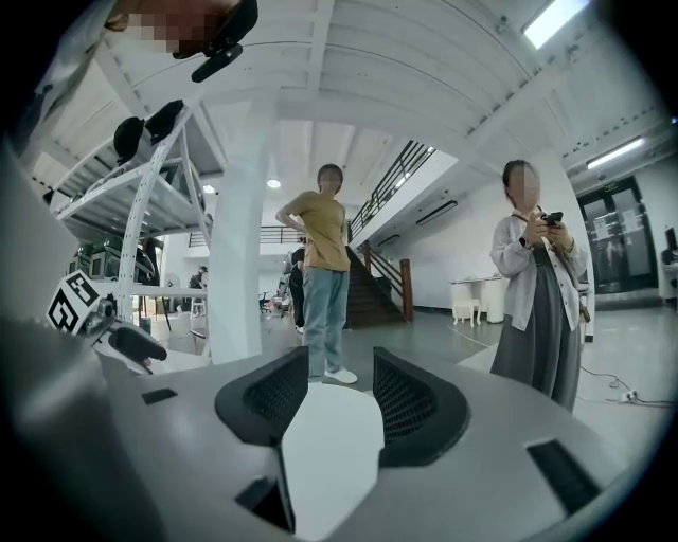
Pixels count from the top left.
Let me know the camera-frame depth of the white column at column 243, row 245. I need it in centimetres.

roughly 74.5 centimetres

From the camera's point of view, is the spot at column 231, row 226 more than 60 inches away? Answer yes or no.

no

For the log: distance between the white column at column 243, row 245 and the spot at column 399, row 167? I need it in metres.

roughly 3.992 metres

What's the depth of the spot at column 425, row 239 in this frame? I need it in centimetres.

roughly 394.4 centimetres

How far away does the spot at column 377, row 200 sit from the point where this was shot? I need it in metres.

roughly 4.348 metres

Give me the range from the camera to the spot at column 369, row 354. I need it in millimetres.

roughly 1642 millimetres

